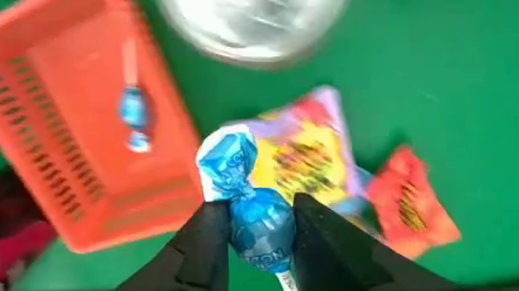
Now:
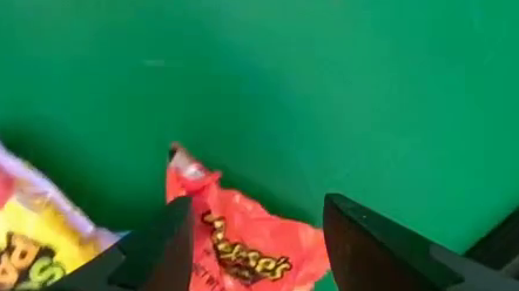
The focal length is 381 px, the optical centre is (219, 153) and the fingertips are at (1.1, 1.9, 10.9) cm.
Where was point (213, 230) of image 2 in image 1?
[406, 191]
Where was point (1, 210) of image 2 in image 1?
[317, 128]
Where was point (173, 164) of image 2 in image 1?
[404, 148]
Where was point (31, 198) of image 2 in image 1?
[333, 130]
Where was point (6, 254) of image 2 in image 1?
[312, 150]
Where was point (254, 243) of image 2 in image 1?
[419, 208]
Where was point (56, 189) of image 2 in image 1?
[345, 133]
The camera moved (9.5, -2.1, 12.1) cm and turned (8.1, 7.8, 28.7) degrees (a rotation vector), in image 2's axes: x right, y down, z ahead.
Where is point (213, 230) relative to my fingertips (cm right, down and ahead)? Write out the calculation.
In image 1: (406, 191)
Lens distortion: small
With the camera's turn undone = (406, 191) rotated by (-8.1, -7.8, -28.7) degrees = (357, 162)
Shift in x = 357 − 213 = 144 px
Pixels from centre = 357 − 219 = 138 px
Depth = (focal length × move right − pixels from centre × move ahead) ÷ shift = (381 × 9.5 − 138 × 12.1) ÷ 144 = (3619.5 − 1669.8) ÷ 144 = 1949.7 ÷ 144 = 13.5 cm
Right of the camera = (x − centre x) × depth ÷ focal length = (213 − 219) × 13.5 ÷ 381 = -0.2 cm
Down from the camera = (y − centre y) × depth ÷ focal length = (230 − 153) × 13.5 ÷ 381 = 2.7 cm
Offset = (right, down, depth) − fingertips = (-0.2, 2.7, 13.5) − (1.1, 1.9, 10.9) = (-1.3, 0.8, 2.6) cm
If I closed now, would that point be between the fingertips? no
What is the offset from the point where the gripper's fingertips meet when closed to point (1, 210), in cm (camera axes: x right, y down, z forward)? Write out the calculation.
In image 1: (317, 128)
Lens distortion: small
With the camera's turn undone = (317, 128) rotated by (-8.1, -7.8, -28.7) degrees = (255, 150)
Shift in x = 255 − 1 = 254 px
Pixels from centre = 255 − 219 = 36 px
Depth = (focal length × move right − pixels from centre × move ahead) ÷ shift = (381 × 9.5 − 36 × 12.1) ÷ 254 = (3619.5 − 435.6) ÷ 254 = 3183.9 ÷ 254 = 12.5 cm
Right of the camera = (x − centre x) × depth ÷ focal length = (1 − 219) × 12.5 ÷ 381 = -7.2 cm
Down from the camera = (y − centre y) × depth ÷ focal length = (210 − 153) × 12.5 ÷ 381 = 1.9 cm
Offset = (right, down, depth) − fingertips = (-7.2, 1.9, 12.5) − (1.1, 1.9, 10.9) = (-8.3, 0.0, 1.6) cm
If I closed now, would that point be between the fingertips? no
